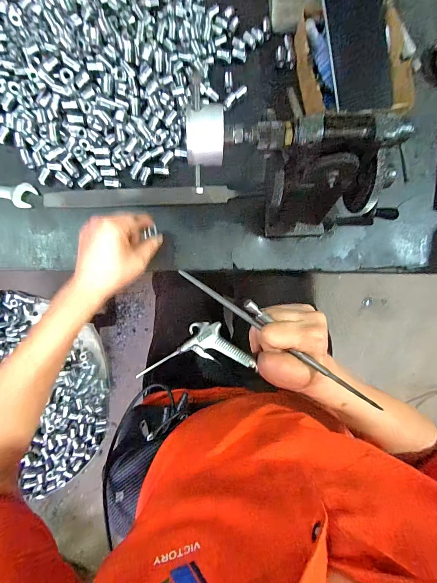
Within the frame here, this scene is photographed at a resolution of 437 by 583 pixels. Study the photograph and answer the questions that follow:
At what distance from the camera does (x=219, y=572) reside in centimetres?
18.6

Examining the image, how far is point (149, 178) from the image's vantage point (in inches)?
16.31

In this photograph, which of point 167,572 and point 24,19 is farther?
point 24,19

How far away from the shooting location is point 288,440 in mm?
302

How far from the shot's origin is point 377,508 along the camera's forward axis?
214mm

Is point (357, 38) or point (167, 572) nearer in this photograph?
point (167, 572)

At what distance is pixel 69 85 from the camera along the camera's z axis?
378 millimetres

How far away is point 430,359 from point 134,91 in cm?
118.5

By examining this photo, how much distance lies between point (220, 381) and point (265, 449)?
0.18 meters

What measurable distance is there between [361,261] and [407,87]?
0.24 m

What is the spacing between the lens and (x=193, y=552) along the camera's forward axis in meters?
0.20

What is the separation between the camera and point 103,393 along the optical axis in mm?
568

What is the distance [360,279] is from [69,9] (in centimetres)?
96.0

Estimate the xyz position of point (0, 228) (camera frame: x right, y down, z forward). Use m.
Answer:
(-0.297, -0.085, 0.397)

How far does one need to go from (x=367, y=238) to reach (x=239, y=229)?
0.607 feet

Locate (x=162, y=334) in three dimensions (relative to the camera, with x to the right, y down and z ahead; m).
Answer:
(-0.103, 0.079, 0.534)

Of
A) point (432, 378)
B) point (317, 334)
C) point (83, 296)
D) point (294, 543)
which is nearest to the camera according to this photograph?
point (294, 543)

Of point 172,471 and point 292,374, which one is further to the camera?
point 172,471

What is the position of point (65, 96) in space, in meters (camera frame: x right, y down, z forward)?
(-0.201, -0.255, 0.384)

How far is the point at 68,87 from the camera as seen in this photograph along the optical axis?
1.246 feet

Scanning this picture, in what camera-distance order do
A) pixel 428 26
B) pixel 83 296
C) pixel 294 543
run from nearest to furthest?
1. pixel 294 543
2. pixel 83 296
3. pixel 428 26

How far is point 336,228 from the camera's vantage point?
1.373 ft

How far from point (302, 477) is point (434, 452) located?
6.75 inches
